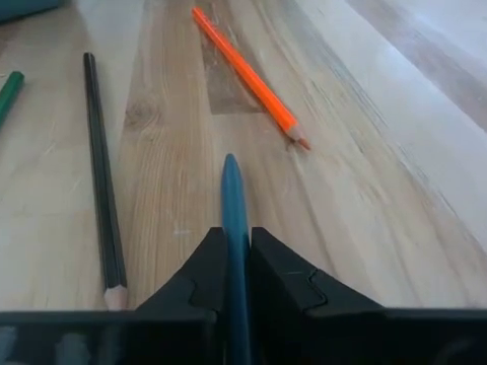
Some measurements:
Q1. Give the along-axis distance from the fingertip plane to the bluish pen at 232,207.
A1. 0.3 in.

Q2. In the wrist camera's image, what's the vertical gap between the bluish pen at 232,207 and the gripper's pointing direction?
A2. 0.3 in up.

